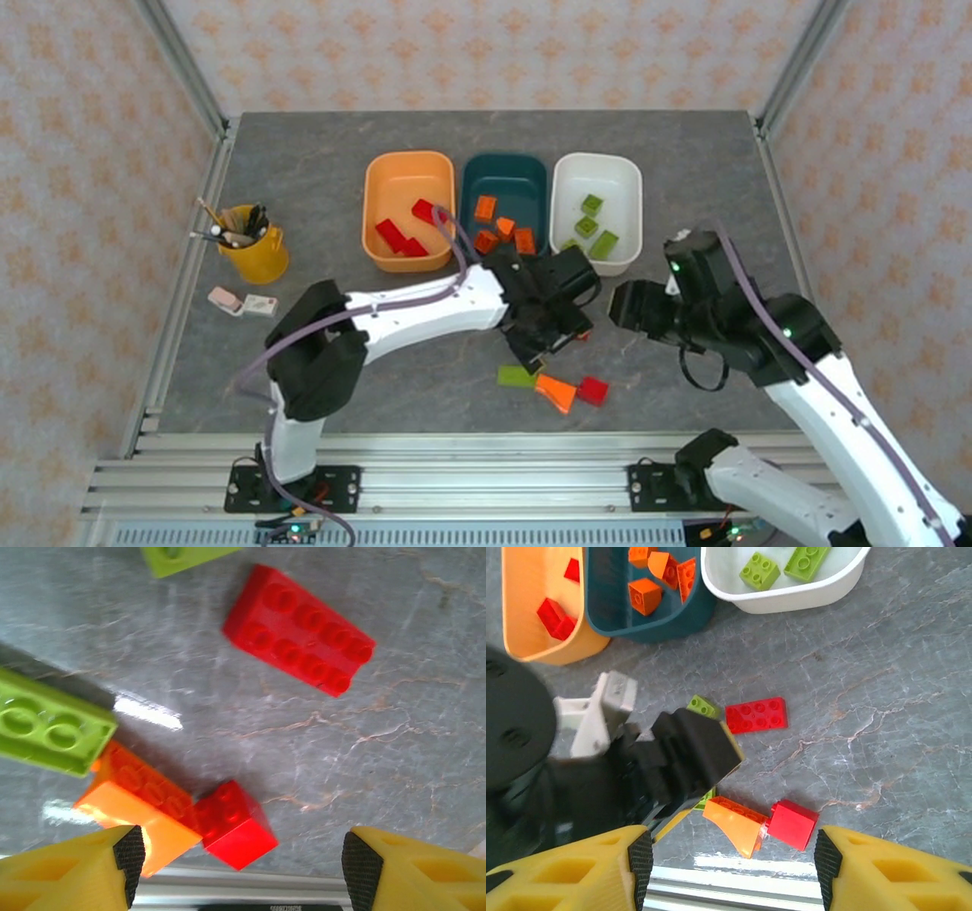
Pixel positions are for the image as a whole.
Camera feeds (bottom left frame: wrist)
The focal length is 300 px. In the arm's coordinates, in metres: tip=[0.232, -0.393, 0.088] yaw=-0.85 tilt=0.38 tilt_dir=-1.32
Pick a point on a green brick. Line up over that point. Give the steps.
Green brick: at (49, 729)
Where the gripper would land: (193, 718)
Offset right in the image ≈ -0.060 m
Offset up in the image ≈ 0.017 m (as if seen from straight overhead; perspective puts the point's pixel below the landing spot)
Image right, in the arm's axes = (cos(yaw), sin(yaw)) = (cos(-0.85), sin(-0.85)) = (0.660, -0.751)
Image up, in the arm's axes = (-sin(yaw), cos(yaw)) = (0.751, 0.660)
Move = offset right × image right + offset up × image up = -0.060 × (0.660, -0.751) + 0.017 × (0.751, 0.660) = (-0.027, 0.056) m
Goal = tip + move = (0.232, -0.393) + (-0.027, 0.056) = (0.205, -0.337) m
Length of the move = √((-0.027)² + 0.056²) = 0.062 m
Already lined up (within 0.02 m)? 0.062 ≥ 0.02, so no
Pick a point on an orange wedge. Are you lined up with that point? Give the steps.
Orange wedge: at (136, 802)
Where the gripper would land: (193, 718)
Offset right in the image ≈ -0.034 m
Offset up in the image ≈ -0.016 m
Image right, in the arm's axes = (cos(yaw), sin(yaw)) = (cos(-0.85), sin(-0.85)) = (0.660, -0.751)
Image up, in the arm's axes = (-sin(yaw), cos(yaw)) = (0.751, 0.660)
Move = offset right × image right + offset up × image up = -0.034 × (0.660, -0.751) + (-0.016) × (0.751, 0.660) = (-0.034, 0.015) m
Goal = tip + move = (0.232, -0.393) + (-0.034, 0.015) = (0.198, -0.378) m
Length of the move = √((-0.034)² + 0.015²) = 0.037 m
Lined up (within 0.02 m)? 0.037 ≥ 0.02, so no
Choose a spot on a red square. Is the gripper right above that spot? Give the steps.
Red square: at (231, 824)
Where the gripper would land: (193, 718)
Offset right in the image ≈ 0.008 m
Offset up in the image ≈ -0.053 m
Image right, in the arm's axes = (cos(yaw), sin(yaw)) = (cos(-0.85), sin(-0.85)) = (0.660, -0.751)
Image up, in the arm's axes = (-sin(yaw), cos(yaw)) = (0.751, 0.660)
Move = offset right × image right + offset up × image up = 0.008 × (0.660, -0.751) + (-0.053) × (0.751, 0.660) = (-0.035, -0.041) m
Goal = tip + move = (0.232, -0.393) + (-0.035, -0.041) = (0.197, -0.434) m
Length of the move = √((-0.035)² + (-0.041)²) = 0.054 m
Lined up (within 0.02 m)? 0.054 ≥ 0.02, so no
